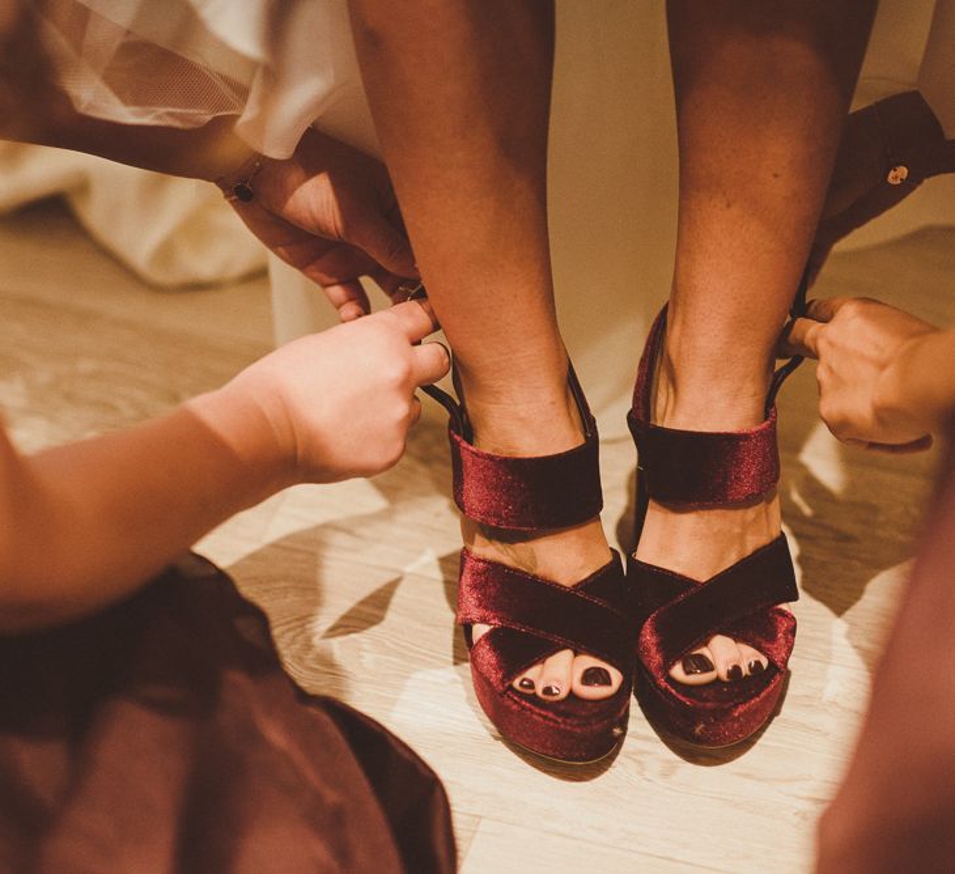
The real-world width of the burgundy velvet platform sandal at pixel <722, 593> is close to 0.09 m.
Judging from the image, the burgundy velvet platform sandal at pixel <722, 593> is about 0.24 m long.
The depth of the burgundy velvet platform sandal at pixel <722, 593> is 0.82 m.
